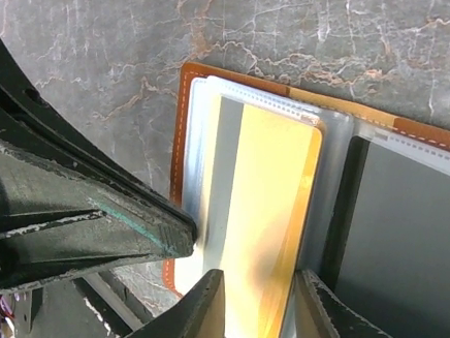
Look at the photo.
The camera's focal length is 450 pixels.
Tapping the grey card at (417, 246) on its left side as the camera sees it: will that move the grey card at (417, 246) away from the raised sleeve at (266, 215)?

Yes

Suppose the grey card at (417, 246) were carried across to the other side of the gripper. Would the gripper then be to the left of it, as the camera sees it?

No

